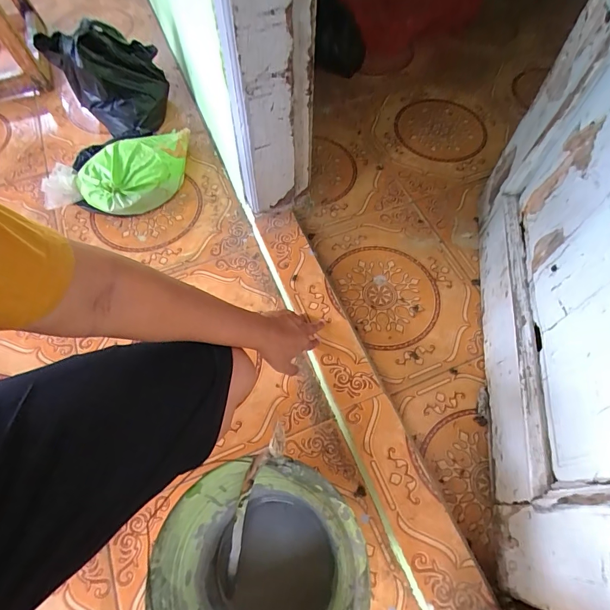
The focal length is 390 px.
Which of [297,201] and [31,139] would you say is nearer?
[297,201]

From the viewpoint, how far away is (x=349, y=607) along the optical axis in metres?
0.425

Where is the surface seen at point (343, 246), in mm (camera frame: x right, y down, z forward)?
(88, -133, 881)

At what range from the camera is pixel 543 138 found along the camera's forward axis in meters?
0.653

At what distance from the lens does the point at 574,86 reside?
582mm

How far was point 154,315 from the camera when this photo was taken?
41.3cm

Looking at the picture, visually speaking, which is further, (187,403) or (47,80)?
(47,80)

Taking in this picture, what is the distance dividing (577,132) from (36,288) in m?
0.703

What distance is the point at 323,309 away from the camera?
2.444 feet

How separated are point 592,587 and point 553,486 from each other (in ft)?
0.394

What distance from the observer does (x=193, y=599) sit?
48.4 centimetres

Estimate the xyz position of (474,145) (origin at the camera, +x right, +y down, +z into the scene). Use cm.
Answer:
(45.4, -42.7, 103.5)

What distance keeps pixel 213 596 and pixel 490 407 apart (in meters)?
0.533

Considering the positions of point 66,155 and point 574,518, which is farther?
point 66,155

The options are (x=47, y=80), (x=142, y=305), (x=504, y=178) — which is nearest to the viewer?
(x=142, y=305)

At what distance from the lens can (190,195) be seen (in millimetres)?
916

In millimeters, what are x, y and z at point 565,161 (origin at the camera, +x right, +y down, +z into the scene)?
(400, -220, 593)

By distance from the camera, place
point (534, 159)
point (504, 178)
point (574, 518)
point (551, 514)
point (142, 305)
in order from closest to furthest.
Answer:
point (142, 305) < point (574, 518) < point (551, 514) < point (534, 159) < point (504, 178)

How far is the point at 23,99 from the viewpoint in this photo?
3.523ft

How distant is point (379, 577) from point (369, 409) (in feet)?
0.790

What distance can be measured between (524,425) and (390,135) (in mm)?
770

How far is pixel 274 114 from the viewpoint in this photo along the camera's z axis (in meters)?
0.645

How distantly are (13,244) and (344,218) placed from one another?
0.724 meters
